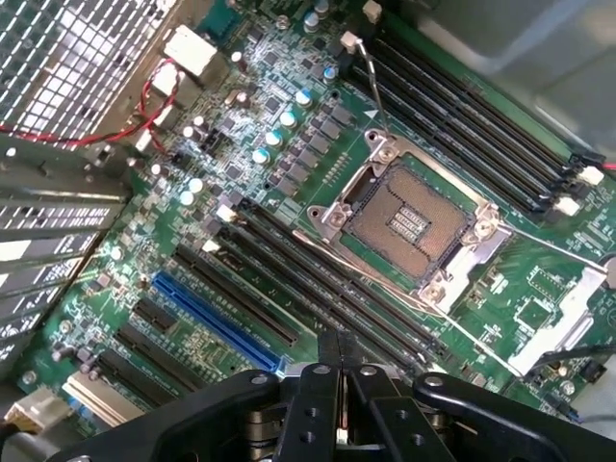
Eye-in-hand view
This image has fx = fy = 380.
[request] Need depth of pixel (559, 117) from the camera.
[reply] The depth is 201 millimetres.
[request] What's the depth of pixel (181, 131) in this frame?
[reply] Approximately 226 millimetres.
[request] What's the distance to pixel (514, 135) from the camera position?
[reply] That's 211 millimetres.
[request] distance camera pixel (508, 89)
[reply] About 208 millimetres from the camera.
